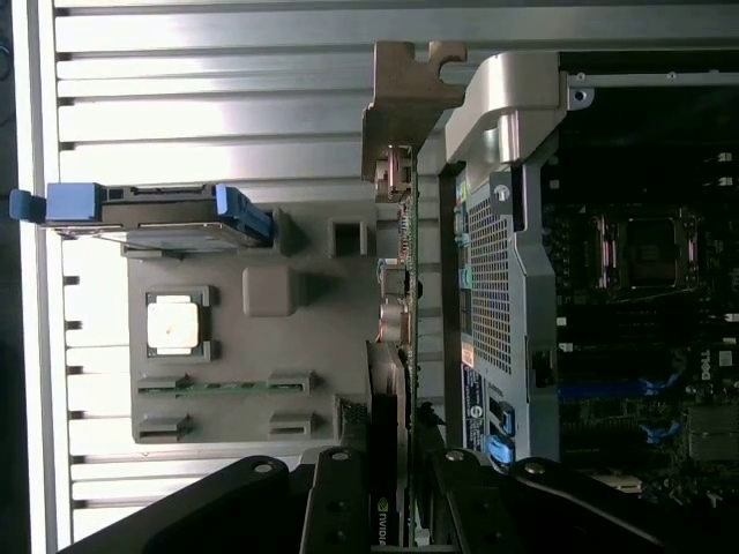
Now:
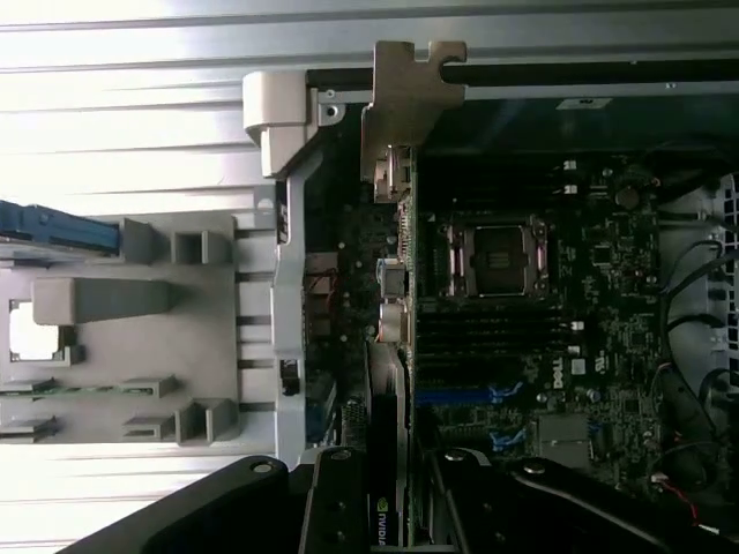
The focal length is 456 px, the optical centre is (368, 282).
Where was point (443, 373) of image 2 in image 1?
[595, 365]
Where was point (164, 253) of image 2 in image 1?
[306, 244]
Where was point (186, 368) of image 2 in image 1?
[325, 364]
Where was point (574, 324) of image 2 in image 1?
[729, 316]
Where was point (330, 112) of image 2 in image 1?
[579, 96]
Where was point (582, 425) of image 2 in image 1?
[732, 416]
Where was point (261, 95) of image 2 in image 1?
[509, 77]
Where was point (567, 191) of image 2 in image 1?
[722, 183]
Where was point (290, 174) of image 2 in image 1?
[527, 161]
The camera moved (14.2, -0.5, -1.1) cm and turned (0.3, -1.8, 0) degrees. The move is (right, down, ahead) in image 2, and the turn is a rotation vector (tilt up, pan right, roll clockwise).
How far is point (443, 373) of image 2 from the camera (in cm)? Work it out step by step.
In image 1: (595, 365)
Lens distortion: small
Without the rotation = (595, 365) rotated by (-0.3, 1.8, 0) degrees = (613, 369)
Parallax in x = 613 - 443 = 170 px
Pixels from centre = 613 - 368 = 245 px
Depth = (focal length * move right - pixels from centre * move ahead) / parallax = (456 * 14.2 - 245 * (-1.1)) / 170 = (6475.2 - (-269.5)) / 170 = 6744.7 / 170 = 39.7 cm
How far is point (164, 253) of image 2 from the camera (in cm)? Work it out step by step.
In image 1: (306, 244)
Lens distortion: small
Without the rotation = (306, 244) rotated by (-0.3, 1.8, 0) degrees = (321, 247)
Parallax in x = 321 - 164 = 157 px
Pixels from centre = 321 - 368 = -47 px
Depth = (focal length * move right - pixels from centre * move ahead) / parallax = (456 * 14.2 - (-47) * (-1.1)) / 157 = (6475.2 - 51.7) / 157 = 6423.5 / 157 = 40.9 cm
